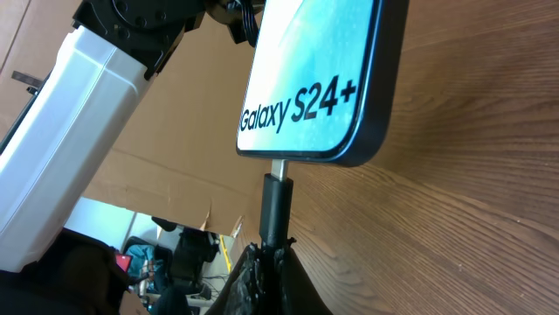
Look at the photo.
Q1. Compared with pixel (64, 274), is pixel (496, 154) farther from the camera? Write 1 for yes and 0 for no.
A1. 1

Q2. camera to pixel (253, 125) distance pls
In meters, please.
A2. 0.102

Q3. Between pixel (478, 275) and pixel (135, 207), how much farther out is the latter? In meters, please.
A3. 0.485

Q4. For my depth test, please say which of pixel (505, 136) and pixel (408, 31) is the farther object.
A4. pixel (408, 31)

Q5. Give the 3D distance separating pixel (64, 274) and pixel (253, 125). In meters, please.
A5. 0.242

